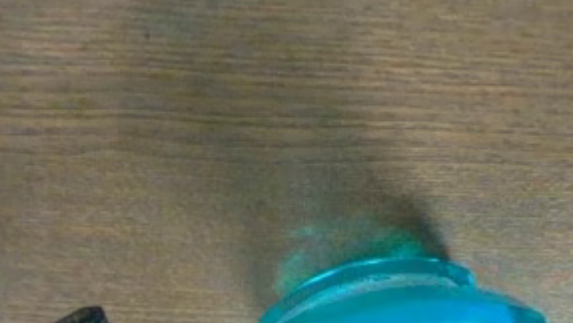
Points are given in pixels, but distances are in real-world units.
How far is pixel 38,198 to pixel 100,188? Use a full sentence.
Pixel 38,198 and pixel 100,188 sit about 2.4 cm from each other.
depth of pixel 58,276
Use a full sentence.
Pixel 58,276 appears at a camera distance of 27.5 cm.
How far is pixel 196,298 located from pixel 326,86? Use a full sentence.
Between pixel 196,298 and pixel 326,86, the distance is 9.8 cm.
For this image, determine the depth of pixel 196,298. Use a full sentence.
The z-distance from the camera to pixel 196,298 is 26.8 cm.
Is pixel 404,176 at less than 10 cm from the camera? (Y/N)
N
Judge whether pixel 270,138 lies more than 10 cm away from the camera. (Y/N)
Y
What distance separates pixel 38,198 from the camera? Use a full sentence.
From the lens, pixel 38,198 is about 27.7 cm away.
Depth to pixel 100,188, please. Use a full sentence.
From the lens, pixel 100,188 is about 27.5 cm away.
